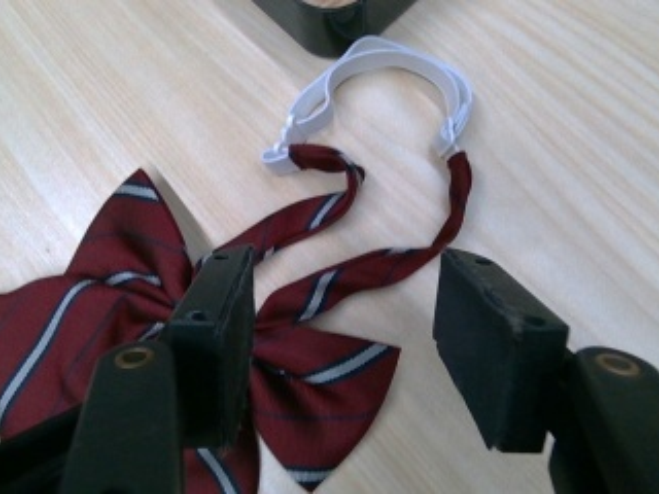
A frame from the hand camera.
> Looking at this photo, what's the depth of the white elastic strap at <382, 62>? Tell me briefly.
18.1 cm from the camera.
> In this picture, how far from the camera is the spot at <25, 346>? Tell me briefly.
About 15.9 cm from the camera.
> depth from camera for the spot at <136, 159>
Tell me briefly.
Estimated at 18.1 cm.
